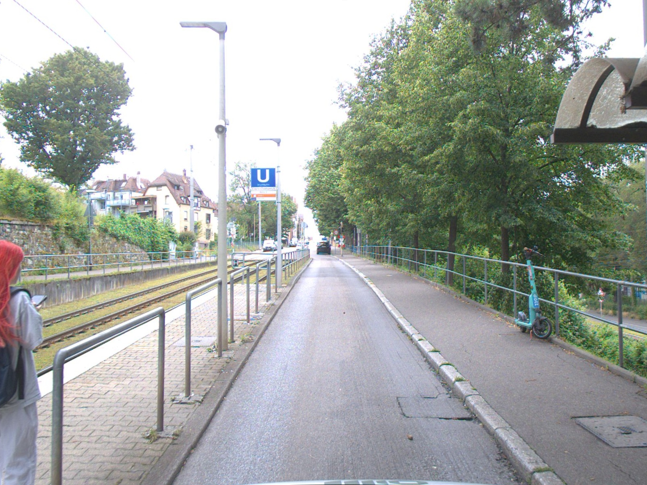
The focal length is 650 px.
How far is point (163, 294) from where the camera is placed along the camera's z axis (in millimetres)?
29127

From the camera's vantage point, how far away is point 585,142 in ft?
19.0

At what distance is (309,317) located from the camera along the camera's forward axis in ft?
41.5

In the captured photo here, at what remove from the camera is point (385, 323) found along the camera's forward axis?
11943 millimetres

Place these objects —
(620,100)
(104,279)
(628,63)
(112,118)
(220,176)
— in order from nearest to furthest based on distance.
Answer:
(628,63), (620,100), (220,176), (104,279), (112,118)

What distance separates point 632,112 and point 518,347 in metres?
4.88

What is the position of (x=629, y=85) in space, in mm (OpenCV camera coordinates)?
(2388, -1165, 5028)

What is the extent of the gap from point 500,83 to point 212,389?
32.3 ft

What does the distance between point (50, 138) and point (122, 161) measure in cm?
504

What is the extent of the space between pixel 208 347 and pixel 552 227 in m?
7.73

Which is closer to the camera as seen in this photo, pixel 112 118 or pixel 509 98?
pixel 509 98

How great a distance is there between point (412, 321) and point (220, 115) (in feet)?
16.9

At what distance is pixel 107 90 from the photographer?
46676 mm

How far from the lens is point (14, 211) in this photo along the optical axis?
2747 cm

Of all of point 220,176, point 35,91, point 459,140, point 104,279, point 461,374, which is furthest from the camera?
point 35,91

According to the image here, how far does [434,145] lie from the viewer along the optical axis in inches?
574

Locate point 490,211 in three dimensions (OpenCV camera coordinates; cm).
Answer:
(358, -64, 1391)

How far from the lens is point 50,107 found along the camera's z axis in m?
45.8

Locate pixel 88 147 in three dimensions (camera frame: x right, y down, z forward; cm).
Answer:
(-1648, -634, 4633)

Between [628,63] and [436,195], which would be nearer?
[628,63]

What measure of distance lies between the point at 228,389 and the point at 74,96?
4264 cm

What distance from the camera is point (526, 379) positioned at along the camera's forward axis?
685cm

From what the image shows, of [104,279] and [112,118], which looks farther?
[112,118]
